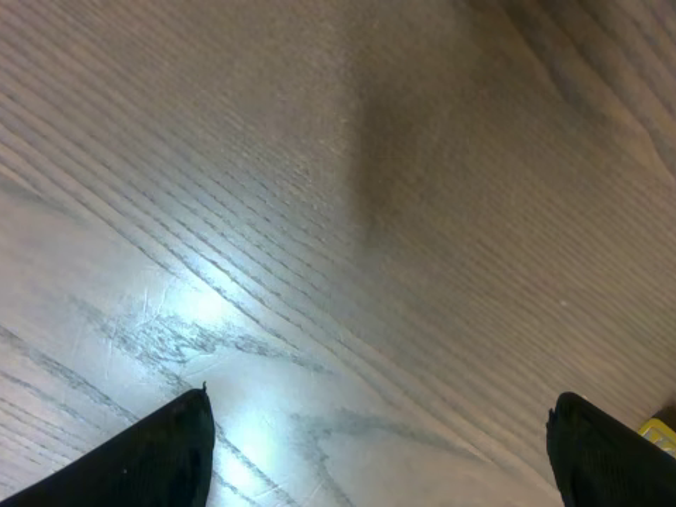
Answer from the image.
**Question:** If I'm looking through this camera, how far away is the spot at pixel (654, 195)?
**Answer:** 226 millimetres

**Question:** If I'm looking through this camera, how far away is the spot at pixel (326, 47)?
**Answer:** 212 millimetres

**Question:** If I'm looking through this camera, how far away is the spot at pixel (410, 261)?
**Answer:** 231 millimetres

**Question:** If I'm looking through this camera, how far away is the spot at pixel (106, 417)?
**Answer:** 243 millimetres

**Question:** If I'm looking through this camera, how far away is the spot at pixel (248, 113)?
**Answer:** 217 millimetres

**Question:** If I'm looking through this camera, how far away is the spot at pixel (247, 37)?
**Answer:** 211 millimetres

